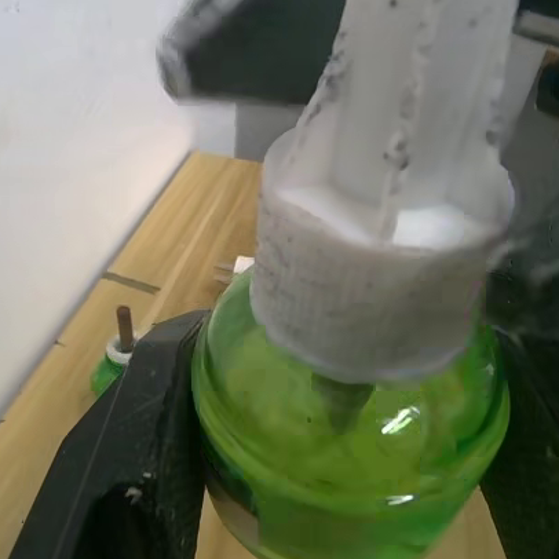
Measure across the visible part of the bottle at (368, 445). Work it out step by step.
True span ≈ 3.6 cm
Endpoints: (194, 404), (484, 473)
Span in the image = sqrt((484 - 194)^2 + (473 - 404)^2) = 298 px
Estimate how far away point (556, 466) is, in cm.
6.0
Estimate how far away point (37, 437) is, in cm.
29.9
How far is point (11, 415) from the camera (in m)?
0.309
